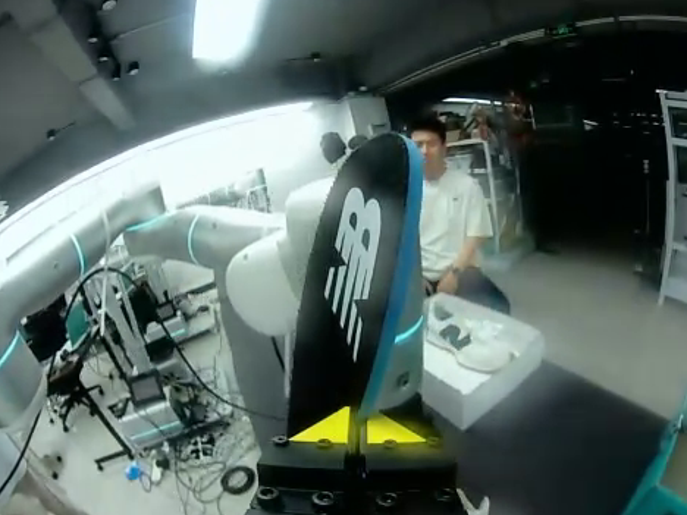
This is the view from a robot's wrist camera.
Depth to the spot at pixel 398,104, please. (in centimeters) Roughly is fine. It's about 479 centimeters away.
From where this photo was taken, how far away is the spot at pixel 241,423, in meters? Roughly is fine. The spot at pixel 241,423 sits about 1.65 meters away.
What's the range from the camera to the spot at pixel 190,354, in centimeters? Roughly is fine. 272 centimeters, roughly.
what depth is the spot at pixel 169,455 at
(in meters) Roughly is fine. About 1.43 meters.
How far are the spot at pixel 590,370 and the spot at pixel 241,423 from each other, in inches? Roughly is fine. roughly 88 inches
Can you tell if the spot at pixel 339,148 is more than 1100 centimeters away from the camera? nope
